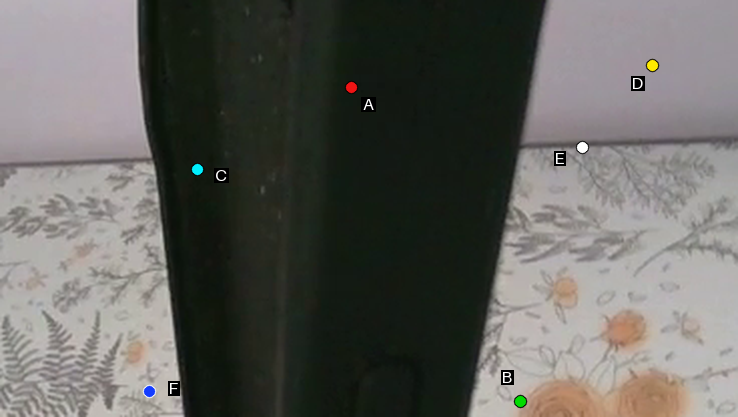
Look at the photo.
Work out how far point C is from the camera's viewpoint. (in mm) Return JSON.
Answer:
{"value_mm": 121}
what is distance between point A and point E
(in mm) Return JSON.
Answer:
{"value_mm": 463}
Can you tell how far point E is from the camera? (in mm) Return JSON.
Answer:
{"value_mm": 490}
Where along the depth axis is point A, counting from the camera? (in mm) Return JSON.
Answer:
{"value_mm": 44}
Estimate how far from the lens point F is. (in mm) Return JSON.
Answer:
{"value_mm": 485}
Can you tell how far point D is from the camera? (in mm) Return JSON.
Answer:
{"value_mm": 435}
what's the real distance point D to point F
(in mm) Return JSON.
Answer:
{"value_mm": 323}
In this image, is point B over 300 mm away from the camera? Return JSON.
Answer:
{"value": true}
